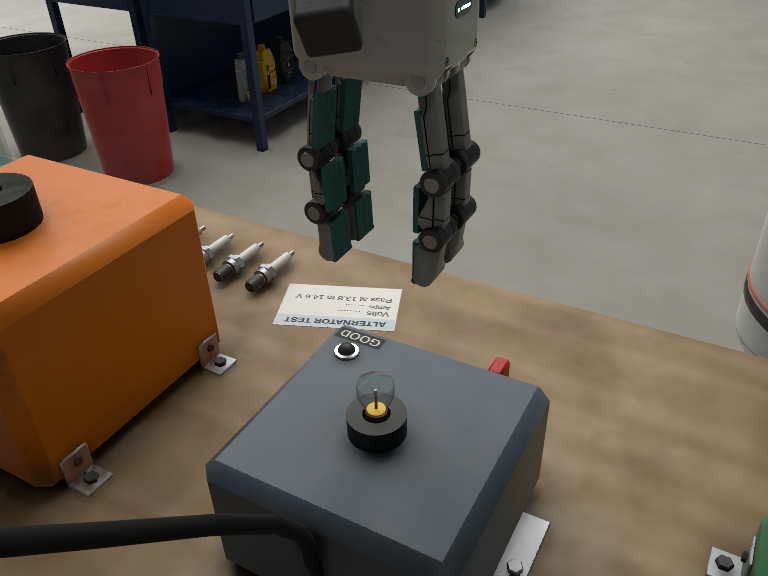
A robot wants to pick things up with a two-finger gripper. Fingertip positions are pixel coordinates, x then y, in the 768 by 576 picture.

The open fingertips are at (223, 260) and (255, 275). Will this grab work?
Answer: Yes

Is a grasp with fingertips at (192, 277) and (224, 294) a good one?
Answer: No

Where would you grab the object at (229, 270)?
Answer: [[238, 250], [268, 263]]

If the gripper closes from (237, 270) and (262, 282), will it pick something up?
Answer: No

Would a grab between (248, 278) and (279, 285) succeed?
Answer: Yes

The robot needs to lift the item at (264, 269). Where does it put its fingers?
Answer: [[249, 271], [283, 289]]

